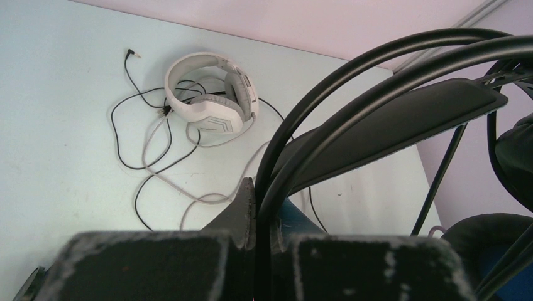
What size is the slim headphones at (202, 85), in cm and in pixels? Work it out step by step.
Physical size ≈ 20.4 cm
Endpoints: (175, 61), (243, 122)
Apparent size = sqrt((243 - 175)^2 + (122 - 61)^2) = 91 px
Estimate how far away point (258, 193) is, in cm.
10.9
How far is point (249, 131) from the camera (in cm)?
65.6
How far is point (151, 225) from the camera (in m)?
0.50
